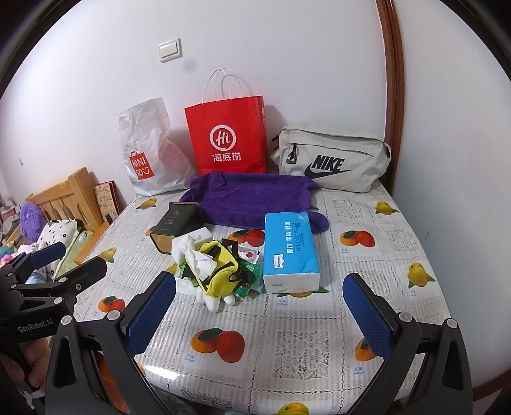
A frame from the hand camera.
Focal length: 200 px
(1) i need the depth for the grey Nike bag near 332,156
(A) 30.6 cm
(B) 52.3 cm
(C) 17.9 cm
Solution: (B)
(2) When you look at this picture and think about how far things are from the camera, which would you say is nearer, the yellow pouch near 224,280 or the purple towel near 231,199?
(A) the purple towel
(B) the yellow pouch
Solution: (B)
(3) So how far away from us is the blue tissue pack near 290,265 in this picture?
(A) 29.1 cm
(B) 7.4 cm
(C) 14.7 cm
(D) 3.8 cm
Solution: (A)
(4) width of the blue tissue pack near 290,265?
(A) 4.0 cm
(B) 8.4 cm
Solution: (B)
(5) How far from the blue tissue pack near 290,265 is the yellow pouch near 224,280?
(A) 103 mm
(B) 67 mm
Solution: (A)
